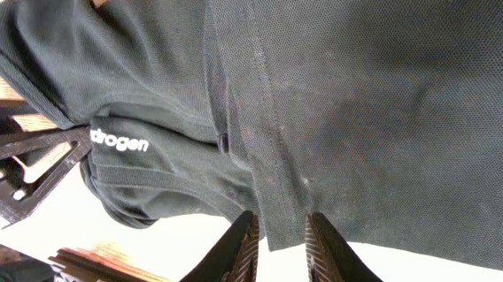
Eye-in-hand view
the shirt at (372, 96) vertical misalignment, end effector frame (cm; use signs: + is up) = 2.2
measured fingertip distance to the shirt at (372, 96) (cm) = 8.3
